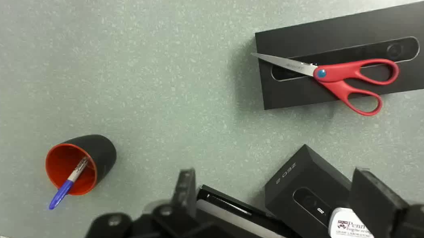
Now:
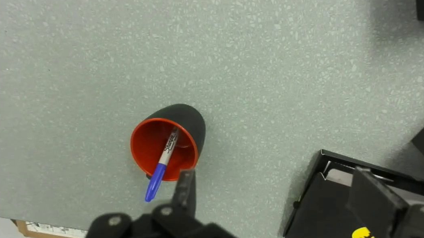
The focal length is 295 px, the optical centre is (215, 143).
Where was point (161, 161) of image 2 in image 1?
[70, 178]
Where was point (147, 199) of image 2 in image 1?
[50, 208]
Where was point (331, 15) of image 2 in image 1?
[209, 87]
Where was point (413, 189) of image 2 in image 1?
[263, 223]
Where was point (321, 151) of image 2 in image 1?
[202, 186]
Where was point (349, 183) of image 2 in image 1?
[215, 213]
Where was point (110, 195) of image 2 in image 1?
[31, 205]
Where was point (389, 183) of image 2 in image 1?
[247, 217]
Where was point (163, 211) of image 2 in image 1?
on the gripper
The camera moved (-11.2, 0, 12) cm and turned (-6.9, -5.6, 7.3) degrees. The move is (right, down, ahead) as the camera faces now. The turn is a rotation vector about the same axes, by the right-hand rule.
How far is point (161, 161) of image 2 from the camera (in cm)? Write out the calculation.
Match in image 1: (70, 178)
Lens distortion: small
Corrected for the turn = (70, 178) rotated by (6.9, 5.6, -7.3) degrees = (109, 157)
Shift in x = 109 − 161 = -52 px
Pixels from centre = 109 − 215 = -106 px
Depth = (focal length × move right − pixels from centre × move ahead) / shift = (295 × (-11.2) − (-106) × 12) / (-52) = (-3304 − (-1272)) / (-52) = -2032 / (-52) = 39.1 cm
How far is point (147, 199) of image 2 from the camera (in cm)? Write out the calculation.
Match in image 1: (50, 208)
Lens distortion: small
Corrected for the turn = (50, 208) rotated by (6.9, 5.6, -7.3) degrees = (96, 187)
Shift in x = 96 − 147 = -51 px
Pixels from centre = 96 − 215 = -119 px
Depth = (focal length × move right − pixels from centre × move ahead) / shift = (295 × (-11.2) − (-119) × 12) / (-51) = (-3304 − (-1428)) / (-51) = -1876 / (-51) = 36.8 cm
